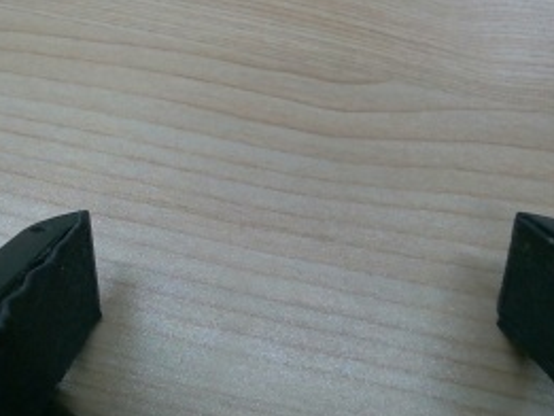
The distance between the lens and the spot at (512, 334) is 0.09 m.
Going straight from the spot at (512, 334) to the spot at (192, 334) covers 0.06 m.
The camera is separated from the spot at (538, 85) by 0.13 m.
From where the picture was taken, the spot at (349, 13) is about 0.14 m away.
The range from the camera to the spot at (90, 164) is 0.11 m.
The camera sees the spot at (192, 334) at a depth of 0.09 m.
